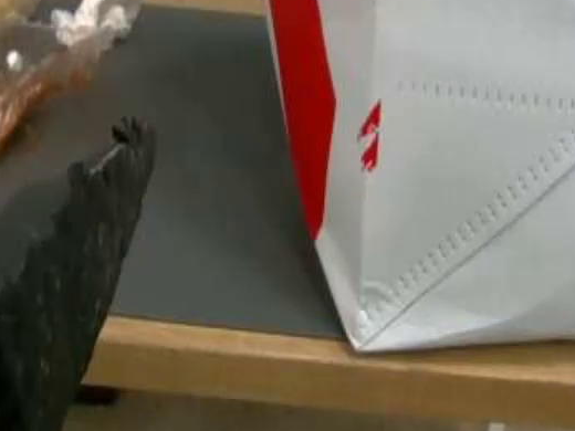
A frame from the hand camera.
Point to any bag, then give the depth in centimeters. [511, 44], 21 centimeters
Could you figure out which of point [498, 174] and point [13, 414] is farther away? point [498, 174]
